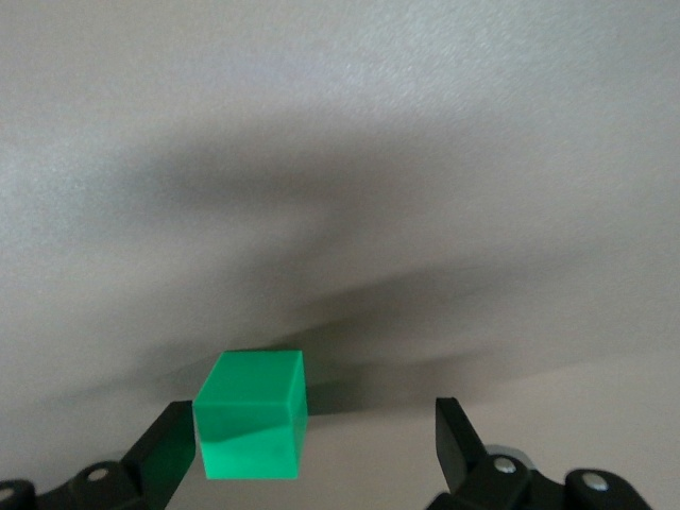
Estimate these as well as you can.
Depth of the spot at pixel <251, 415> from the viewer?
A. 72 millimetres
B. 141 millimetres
B.
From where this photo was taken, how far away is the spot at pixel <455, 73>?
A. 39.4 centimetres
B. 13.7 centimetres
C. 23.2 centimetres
B.
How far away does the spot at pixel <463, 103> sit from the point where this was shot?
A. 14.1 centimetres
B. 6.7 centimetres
A.
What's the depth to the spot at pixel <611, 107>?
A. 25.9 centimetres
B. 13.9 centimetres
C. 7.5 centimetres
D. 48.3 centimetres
B.
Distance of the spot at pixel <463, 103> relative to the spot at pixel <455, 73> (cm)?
1.0 centimetres
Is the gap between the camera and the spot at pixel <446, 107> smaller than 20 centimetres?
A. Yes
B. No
A.
